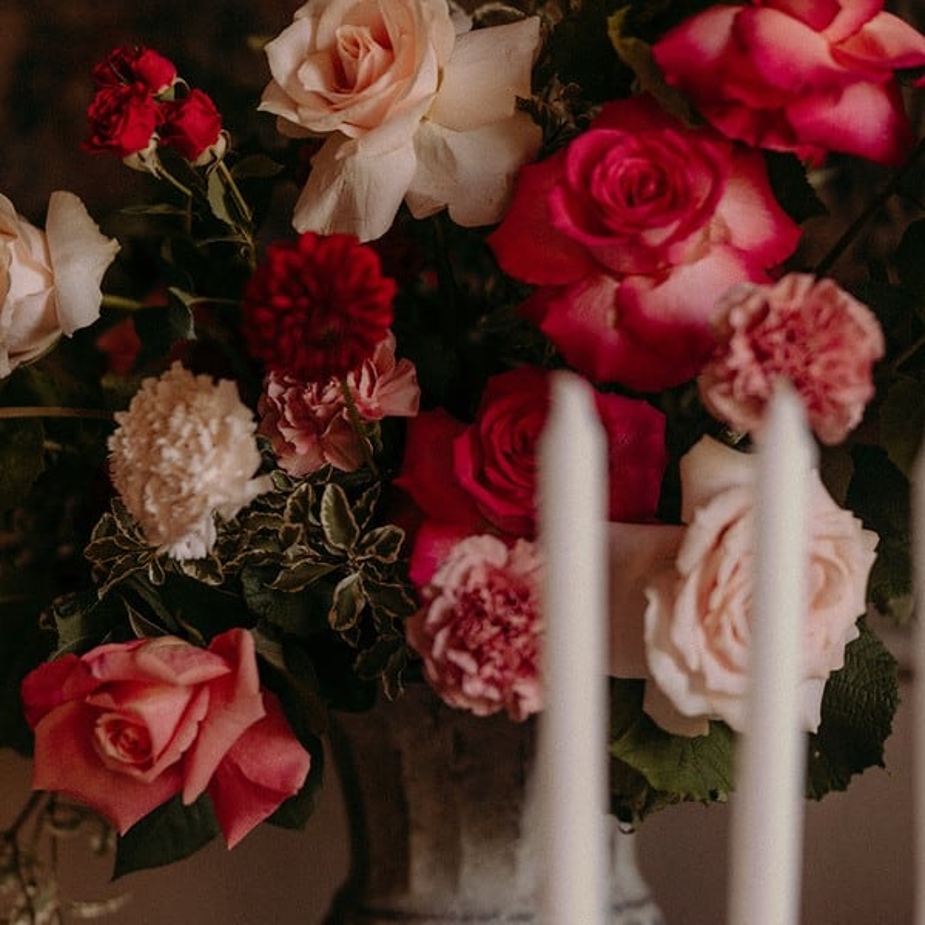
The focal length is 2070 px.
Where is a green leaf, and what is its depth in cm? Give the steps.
Location: (853, 716)
Endpoints: (819, 797), (879, 640)
Span in the image = sqrt((879 - 819)^2 + (797 - 640)^2) = 168 px
True span: about 6.9 cm
Depth = focal length * true span / span in the image = 2070 * 6.9 / 168 = 85.0 cm
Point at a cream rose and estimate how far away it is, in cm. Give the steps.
Location: (725, 595)
Endpoints: (685, 734), (814, 475)
Span in the image = sqrt((814 - 685)^2 + (734 - 475)^2) = 289 px
True span: about 10.7 cm
Depth = focal length * true span / span in the image = 2070 * 10.7 / 289 = 76.6 cm
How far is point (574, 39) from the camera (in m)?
0.861
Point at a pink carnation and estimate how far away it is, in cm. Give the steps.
Location: (794, 353)
Endpoints: (711, 359), (884, 349)
Span in the image = sqrt((884 - 711)^2 + (359 - 349)^2) = 173 px
True span: about 6.2 cm
Depth = focal length * true span / span in the image = 2070 * 6.2 / 173 = 74.2 cm
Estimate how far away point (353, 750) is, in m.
0.924
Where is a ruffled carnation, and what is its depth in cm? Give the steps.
Location: (185, 460)
Endpoints: (182, 558), (187, 370)
Span in the image = sqrt((187 - 182)^2 + (558 - 370)^2) = 188 px
True span: about 7.2 cm
Depth = focal length * true span / span in the image = 2070 * 7.2 / 188 = 79.3 cm
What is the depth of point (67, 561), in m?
1.016
